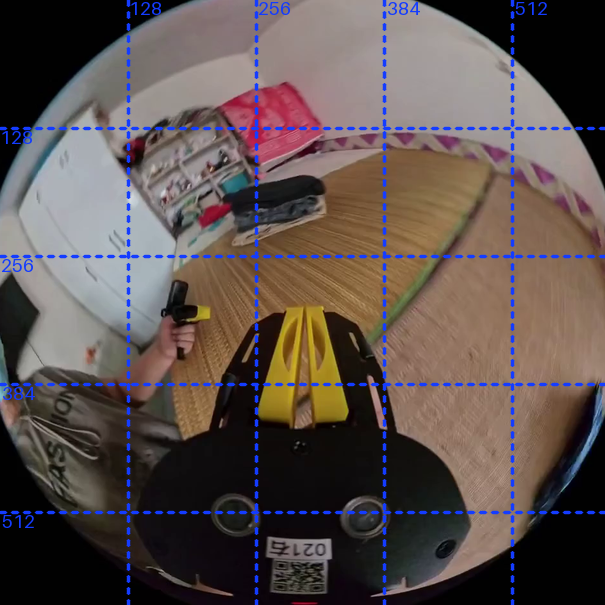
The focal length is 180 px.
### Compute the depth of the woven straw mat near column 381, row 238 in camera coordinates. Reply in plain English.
Depth: 562 millimetres.

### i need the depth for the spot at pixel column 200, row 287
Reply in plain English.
Somewhere near 837 millimetres.

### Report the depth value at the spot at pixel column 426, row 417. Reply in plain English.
248 millimetres.

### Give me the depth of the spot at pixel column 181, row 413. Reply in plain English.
418 millimetres from the camera.

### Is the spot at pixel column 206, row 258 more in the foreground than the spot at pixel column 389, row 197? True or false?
false

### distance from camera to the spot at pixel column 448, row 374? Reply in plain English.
It's 271 millimetres away.

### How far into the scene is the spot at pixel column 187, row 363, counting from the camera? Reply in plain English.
Its depth is about 538 millimetres.

